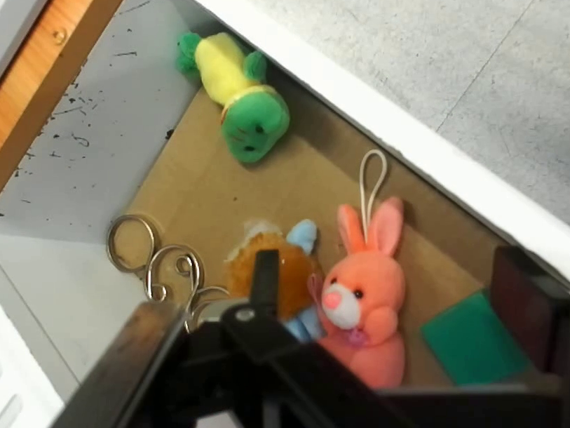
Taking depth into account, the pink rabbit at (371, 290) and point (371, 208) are 42 mm apart.
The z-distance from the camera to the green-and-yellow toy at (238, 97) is 231 mm.
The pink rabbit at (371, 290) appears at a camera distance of 202 mm.
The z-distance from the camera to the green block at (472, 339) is 201 mm.
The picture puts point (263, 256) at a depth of 151 mm.
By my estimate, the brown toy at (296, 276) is 225 mm from the camera.
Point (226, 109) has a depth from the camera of 235 mm.
